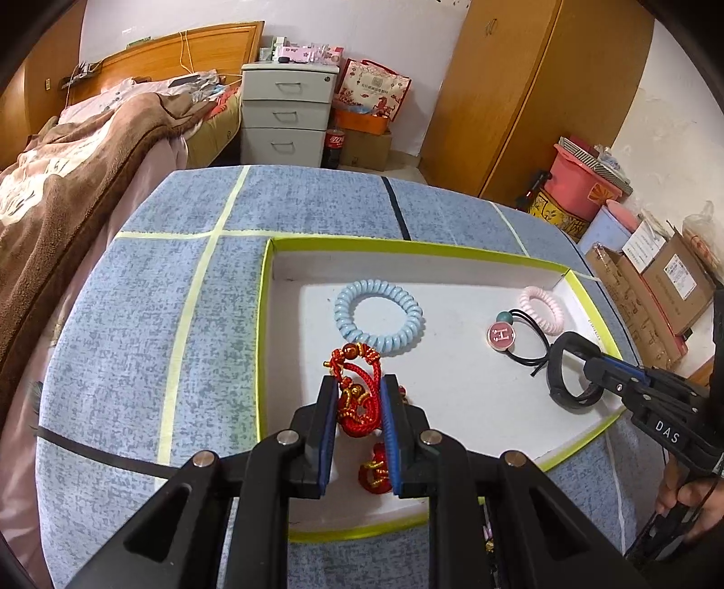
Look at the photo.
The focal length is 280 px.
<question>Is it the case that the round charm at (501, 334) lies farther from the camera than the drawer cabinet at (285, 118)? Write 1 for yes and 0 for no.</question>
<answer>0</answer>
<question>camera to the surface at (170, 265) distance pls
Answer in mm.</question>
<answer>Depth: 161 millimeters.</answer>
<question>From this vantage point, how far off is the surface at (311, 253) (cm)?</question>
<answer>The camera is 16.4 centimeters from the surface at (311, 253).</answer>
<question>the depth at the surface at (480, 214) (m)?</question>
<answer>It's about 0.292 meters away.</answer>
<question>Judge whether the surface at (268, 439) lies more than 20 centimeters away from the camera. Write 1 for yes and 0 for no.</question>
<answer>0</answer>
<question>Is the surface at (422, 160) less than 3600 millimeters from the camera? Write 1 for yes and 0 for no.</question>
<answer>1</answer>
